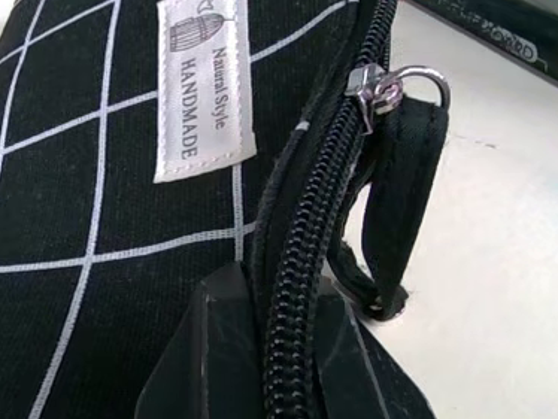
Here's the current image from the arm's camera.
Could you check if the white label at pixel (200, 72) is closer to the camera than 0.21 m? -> Yes.
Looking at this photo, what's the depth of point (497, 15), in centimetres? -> 24.9 cm.
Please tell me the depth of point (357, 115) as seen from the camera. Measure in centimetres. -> 9.4 cm.
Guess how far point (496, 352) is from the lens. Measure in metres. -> 0.144 m.
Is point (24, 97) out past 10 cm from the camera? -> Yes.
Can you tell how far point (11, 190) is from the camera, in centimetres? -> 14.7 cm.
